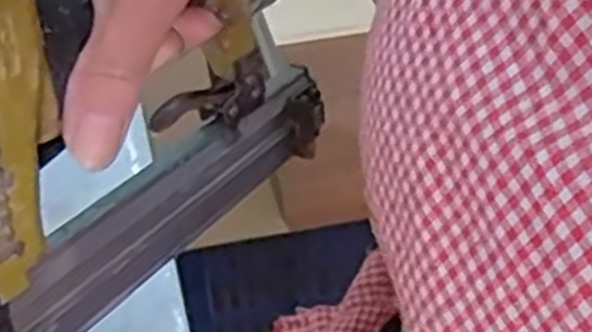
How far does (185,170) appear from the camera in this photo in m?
0.345

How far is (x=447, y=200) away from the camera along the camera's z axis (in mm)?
179

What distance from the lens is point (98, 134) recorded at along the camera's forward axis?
10.38 inches

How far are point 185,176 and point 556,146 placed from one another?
215 mm

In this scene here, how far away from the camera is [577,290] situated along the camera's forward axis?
146 millimetres

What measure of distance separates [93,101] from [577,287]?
0.537 feet

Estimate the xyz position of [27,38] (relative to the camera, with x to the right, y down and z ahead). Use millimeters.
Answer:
(-72, -34, 226)

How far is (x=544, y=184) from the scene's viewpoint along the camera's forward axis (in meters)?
0.151

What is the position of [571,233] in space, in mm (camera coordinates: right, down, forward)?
(45, 11, 146)

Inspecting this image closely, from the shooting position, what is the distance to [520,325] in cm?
16.2

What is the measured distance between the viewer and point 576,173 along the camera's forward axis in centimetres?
14.5

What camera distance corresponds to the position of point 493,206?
16.4 centimetres

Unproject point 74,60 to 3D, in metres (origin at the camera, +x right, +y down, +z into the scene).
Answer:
(-0.069, -0.033, 0.263)

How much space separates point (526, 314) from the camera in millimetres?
160
